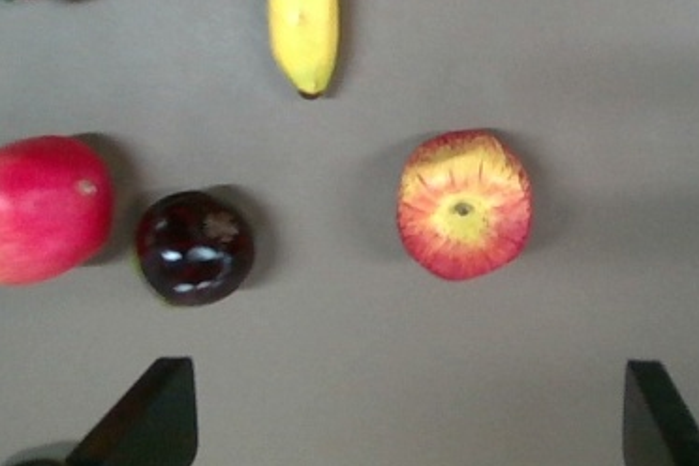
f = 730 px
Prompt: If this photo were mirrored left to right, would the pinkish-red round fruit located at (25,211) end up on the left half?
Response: No.

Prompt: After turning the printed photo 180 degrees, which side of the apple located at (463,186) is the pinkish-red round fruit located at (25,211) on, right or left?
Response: Right.

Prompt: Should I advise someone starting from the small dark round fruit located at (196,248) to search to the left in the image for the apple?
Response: No.

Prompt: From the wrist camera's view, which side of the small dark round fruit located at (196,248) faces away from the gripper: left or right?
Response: Left.

